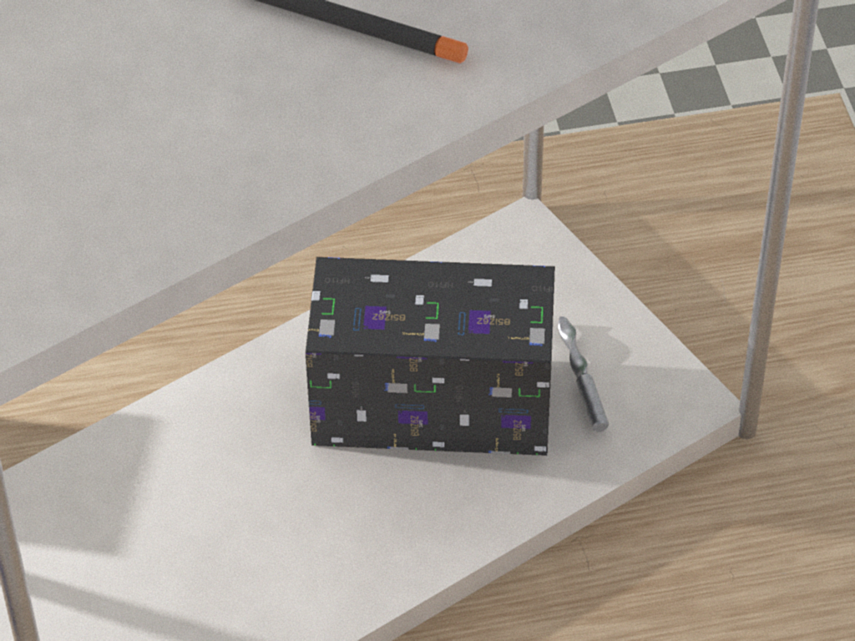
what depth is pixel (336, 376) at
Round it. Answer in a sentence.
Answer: Its depth is about 1.3 meters.
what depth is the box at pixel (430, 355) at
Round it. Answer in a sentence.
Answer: Its depth is about 1.3 meters.
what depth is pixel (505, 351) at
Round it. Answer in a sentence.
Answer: Its depth is about 1.3 meters.
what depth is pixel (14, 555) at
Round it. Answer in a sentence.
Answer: Its depth is about 1.0 meters.
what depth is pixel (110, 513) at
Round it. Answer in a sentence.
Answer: Its depth is about 1.3 meters.
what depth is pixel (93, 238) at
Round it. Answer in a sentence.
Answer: Its depth is about 1.0 meters.
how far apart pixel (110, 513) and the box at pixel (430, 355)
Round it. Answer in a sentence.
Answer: It comes to 0.2 meters.
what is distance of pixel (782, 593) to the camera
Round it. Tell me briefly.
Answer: Estimated at 1.3 meters.
